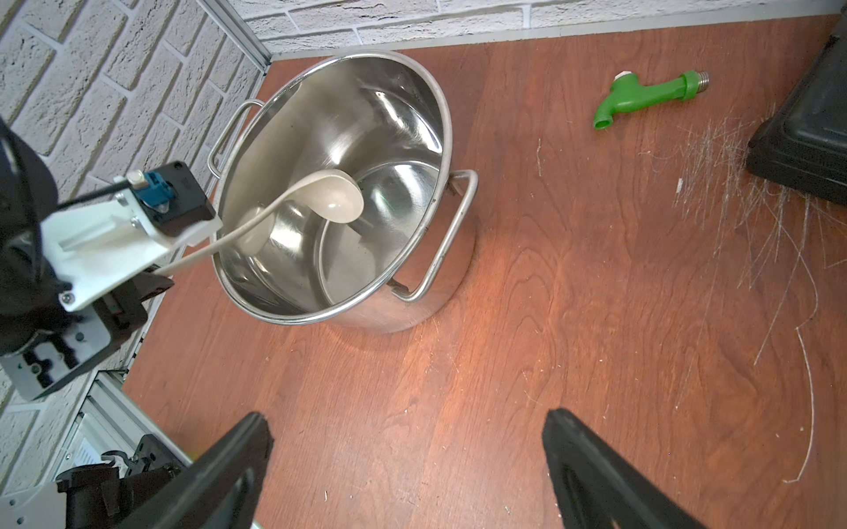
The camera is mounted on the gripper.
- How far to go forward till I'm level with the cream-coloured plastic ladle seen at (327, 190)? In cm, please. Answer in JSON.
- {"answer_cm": 26.0}
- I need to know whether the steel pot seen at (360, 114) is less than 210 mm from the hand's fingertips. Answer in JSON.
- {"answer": false}
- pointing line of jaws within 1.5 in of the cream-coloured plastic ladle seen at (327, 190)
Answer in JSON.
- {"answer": false}
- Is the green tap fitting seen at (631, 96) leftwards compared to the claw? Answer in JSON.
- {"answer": false}
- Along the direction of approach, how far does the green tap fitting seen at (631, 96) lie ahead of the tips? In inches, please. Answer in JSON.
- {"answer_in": 12.9}
